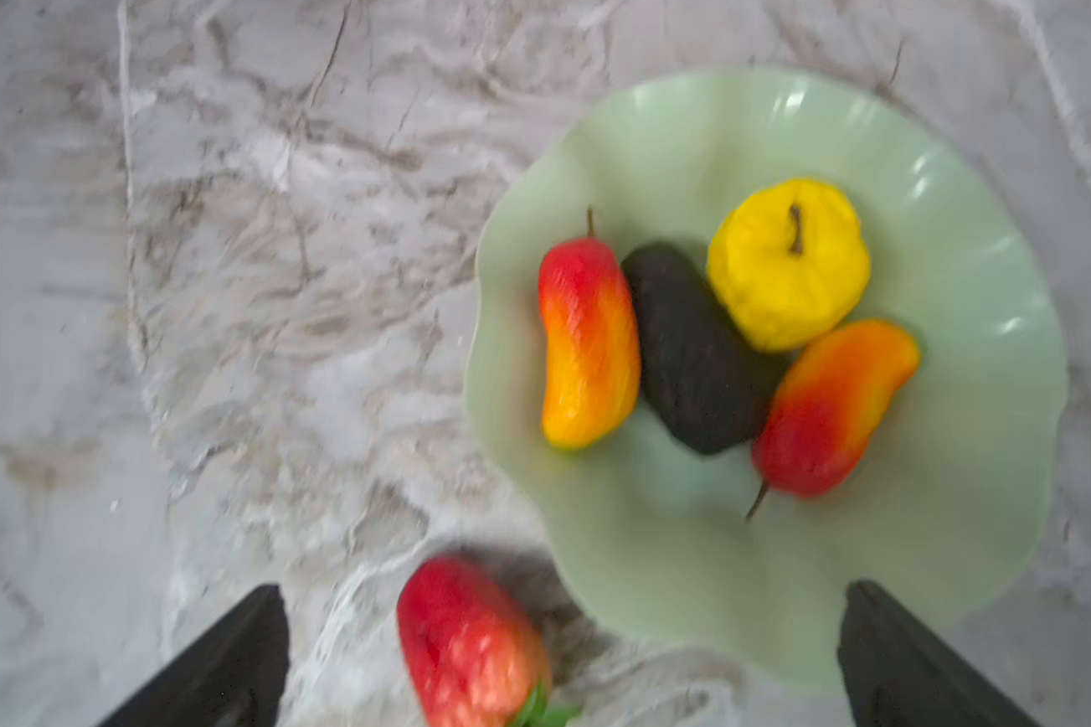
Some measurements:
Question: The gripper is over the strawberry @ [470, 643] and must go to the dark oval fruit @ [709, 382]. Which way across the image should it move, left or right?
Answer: Right

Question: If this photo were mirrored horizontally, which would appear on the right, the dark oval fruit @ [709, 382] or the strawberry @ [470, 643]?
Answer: The strawberry

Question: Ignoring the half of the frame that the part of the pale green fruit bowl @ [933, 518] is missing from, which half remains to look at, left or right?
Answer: Right

